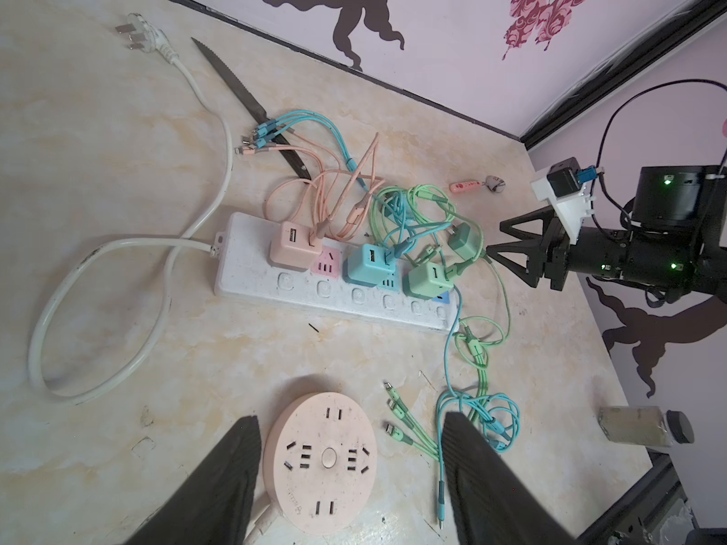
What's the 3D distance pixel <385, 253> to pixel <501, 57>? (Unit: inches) approx. 22.7 in
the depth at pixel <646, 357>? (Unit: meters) approx. 0.710 m
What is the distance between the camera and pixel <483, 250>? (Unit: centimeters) approx. 55.2 cm
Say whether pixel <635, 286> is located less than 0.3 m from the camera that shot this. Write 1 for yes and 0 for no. 0
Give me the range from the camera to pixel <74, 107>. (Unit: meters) approx. 0.268 m
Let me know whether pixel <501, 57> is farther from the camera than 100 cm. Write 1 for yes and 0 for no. 0
